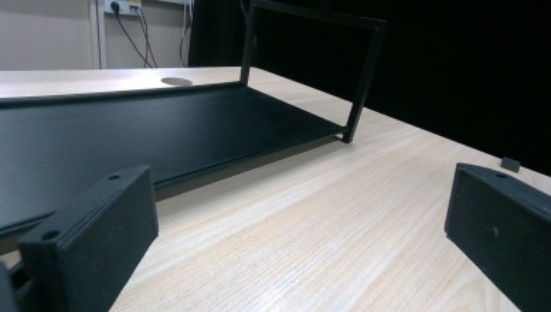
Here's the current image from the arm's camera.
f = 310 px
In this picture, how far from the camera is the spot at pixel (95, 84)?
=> Depth: 44 cm.
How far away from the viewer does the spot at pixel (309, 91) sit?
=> Its depth is about 58 cm.
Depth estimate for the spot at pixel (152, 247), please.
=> 18 cm or so.
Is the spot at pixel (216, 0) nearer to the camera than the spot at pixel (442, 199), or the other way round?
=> That would be the spot at pixel (442, 199).
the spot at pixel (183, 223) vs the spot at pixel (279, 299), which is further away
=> That's the spot at pixel (183, 223).
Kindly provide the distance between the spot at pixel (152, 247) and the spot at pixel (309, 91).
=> Best guess: 46 cm.
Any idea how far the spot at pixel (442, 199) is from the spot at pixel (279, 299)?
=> I get 20 cm.
